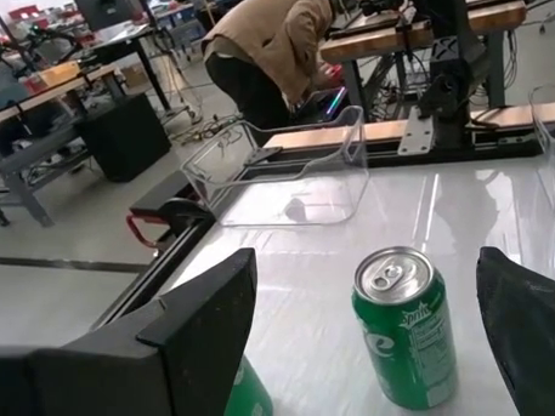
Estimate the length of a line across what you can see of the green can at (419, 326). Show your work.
True size ≈ 5.9 cm
Opposite edges: (363, 334), (450, 322)
Size in the image = sqrt((450 - 363)^2 + (334 - 322)^2) = 88 px
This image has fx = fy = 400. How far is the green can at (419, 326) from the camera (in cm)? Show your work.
Distance = focal length * true size / size in the image = 400 * 5.9 / 88 = 26.8 cm
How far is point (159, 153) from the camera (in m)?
3.93
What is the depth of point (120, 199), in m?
3.39
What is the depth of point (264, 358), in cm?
39.7
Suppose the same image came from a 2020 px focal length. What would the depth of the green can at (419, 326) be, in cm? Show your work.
Distance = focal length * true size / size in the image = 2020 * 5.9 / 88 = 135.4 cm
